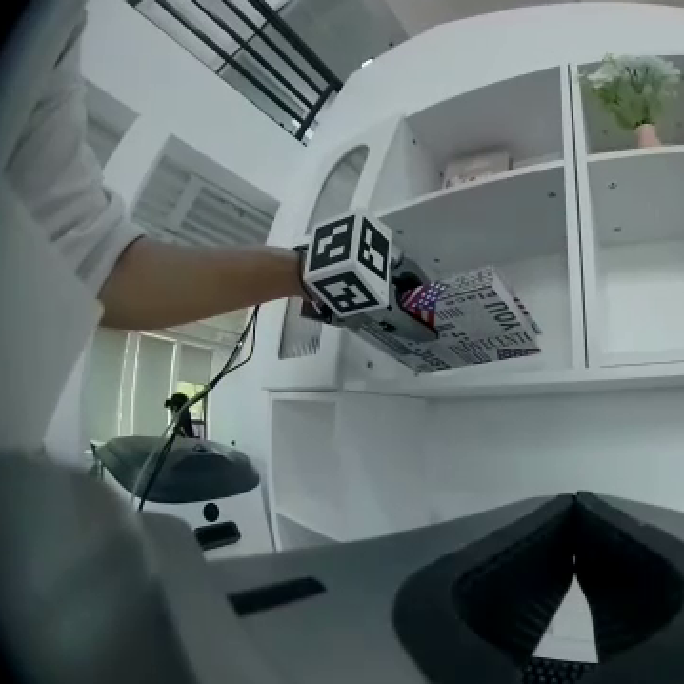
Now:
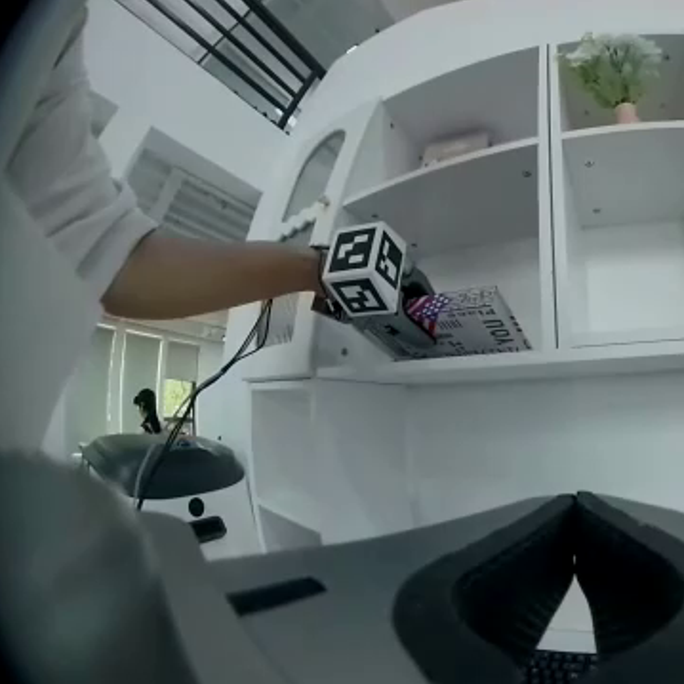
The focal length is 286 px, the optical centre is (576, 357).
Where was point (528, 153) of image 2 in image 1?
[553, 175]
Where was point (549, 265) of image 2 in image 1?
[578, 289]
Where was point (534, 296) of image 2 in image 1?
[560, 315]
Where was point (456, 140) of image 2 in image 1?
[478, 158]
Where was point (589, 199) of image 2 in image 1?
[611, 219]
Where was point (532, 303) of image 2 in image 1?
[558, 321]
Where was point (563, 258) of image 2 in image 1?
[591, 282]
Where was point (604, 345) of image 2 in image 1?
[632, 365]
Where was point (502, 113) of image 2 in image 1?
[522, 131]
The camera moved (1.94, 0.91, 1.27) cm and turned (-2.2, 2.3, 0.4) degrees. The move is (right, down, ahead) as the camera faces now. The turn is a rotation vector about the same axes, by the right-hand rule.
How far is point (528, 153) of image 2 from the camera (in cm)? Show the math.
Same point in image 1: (553, 175)
Lens distortion: too large to triangulate
Depth by eye ≈ 37.3 cm
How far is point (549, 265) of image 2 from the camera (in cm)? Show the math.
Same point in image 1: (578, 289)
Lens distortion: small
With the camera's turn undone = (578, 289) rotated by (2.2, -2.3, -0.4) degrees = (566, 277)
Parallax in x = 566 - 549 = 17 px
Pixels from centre = 566 - 576 = -10 px
Depth = (focal length × move right - pixels from centre × move ahead) / parallax = (286 × 1.94 - (-10) × 1.27) / 17 = (554.84 - (-12.7)) / 17 = 567.54 / 17 = 33.4 cm
